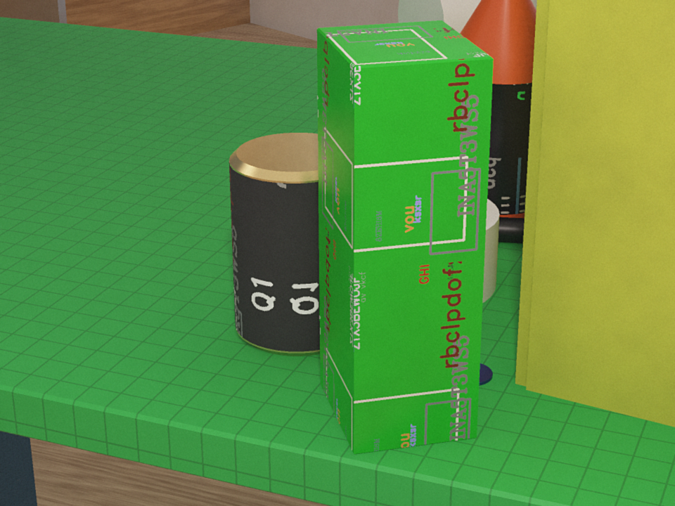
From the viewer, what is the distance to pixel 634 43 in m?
0.613

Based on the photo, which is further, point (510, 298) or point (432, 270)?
point (510, 298)

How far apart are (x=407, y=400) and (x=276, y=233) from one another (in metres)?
0.126

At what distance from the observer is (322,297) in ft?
2.252

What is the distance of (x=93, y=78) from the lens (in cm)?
126.6

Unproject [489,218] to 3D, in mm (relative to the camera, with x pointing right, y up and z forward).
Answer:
(92, 21, 805)

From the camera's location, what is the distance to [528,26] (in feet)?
2.828

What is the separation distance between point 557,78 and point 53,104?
0.661 metres

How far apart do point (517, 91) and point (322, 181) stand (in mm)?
252

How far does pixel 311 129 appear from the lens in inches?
44.08

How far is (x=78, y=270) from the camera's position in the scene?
0.855 meters

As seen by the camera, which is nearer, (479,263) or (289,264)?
(479,263)

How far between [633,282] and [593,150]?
0.229 feet

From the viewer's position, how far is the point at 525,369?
0.709 metres

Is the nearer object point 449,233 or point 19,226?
point 449,233

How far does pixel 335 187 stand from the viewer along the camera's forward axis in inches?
24.89

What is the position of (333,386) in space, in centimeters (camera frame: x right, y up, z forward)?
(-0.2, -6.9, 68.1)

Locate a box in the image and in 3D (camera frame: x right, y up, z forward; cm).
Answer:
(402,230), at (3.0, 1.0, 60.8)
